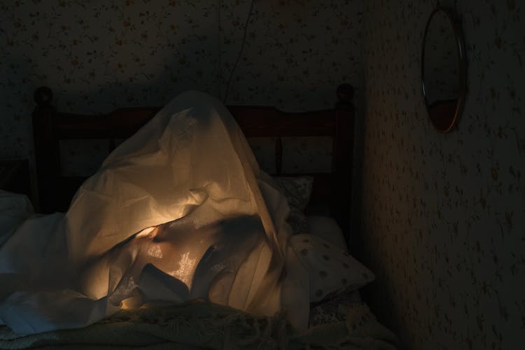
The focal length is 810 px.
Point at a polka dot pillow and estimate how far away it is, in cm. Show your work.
Position in the image: (329, 267)
Edge pixels: (290, 240), (359, 287)
Span in the image = √((359 - 290)² + (287 - 240)²) = 83 px
Real span ≈ 34.3 cm
Depth = focal length × real span / span in the image = 810 × 34.3 / 83 = 334.7 cm
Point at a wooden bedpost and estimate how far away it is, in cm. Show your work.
Position in the image: (344, 158)
Edge pixels: (345, 84), (348, 246)
Span in the image = √((348 - 345)² + (246 - 84)²) = 162 px
Real span ≈ 80.4 cm
Depth = focal length × real span / span in the image = 810 × 80.4 / 162 = 402.0 cm
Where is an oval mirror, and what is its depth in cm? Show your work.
Position in the image: (444, 68)
Edge pixels: (441, 7), (445, 131)
Span in the image = √((445 - 441)² + (131 - 7)²) = 124 px
Real span ≈ 43.0 cm
Depth = focal length × real span / span in the image = 810 × 43.0 / 124 = 280.9 cm
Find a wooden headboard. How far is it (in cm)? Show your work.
Position in the image: (246, 117)
Edge pixels: (36, 143), (352, 145)
Span in the image = √((352 - 36)² + (145 - 143)²) = 316 px
Real span ≈ 155.5 cm
Depth = focal length × real span / span in the image = 810 × 155.5 / 316 = 398.6 cm
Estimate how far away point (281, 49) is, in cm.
403.9
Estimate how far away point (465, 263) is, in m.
2.69
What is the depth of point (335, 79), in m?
4.08
